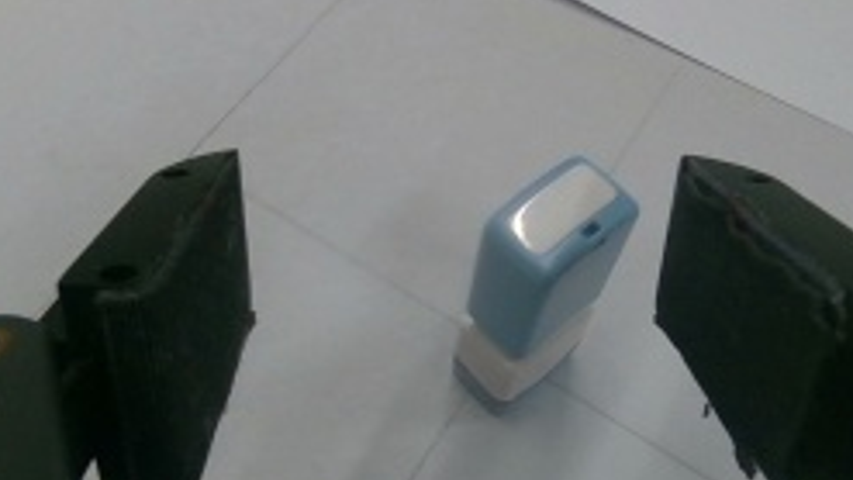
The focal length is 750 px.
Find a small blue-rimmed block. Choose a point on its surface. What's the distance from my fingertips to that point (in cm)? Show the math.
Where the fingertips would meet: at (440, 247), depth ≈ 10.8 cm
Small blue-rimmed block: at (557, 236), depth ≈ 11.2 cm
Forward = object depth - fingertip depth = 11.2 - 10.8 = 0.4 cm
Right of the fingertips ≈ 1.8 cm
Down from the fingertips ≈ -0.2 cm
Straight-line distance = √(forward² + right² + down²) = √(0.4² + 1.8² + (-0.2)²) = 1.9 cm
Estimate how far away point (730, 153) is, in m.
0.192
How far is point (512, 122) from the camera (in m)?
0.196
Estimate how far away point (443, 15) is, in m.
0.211
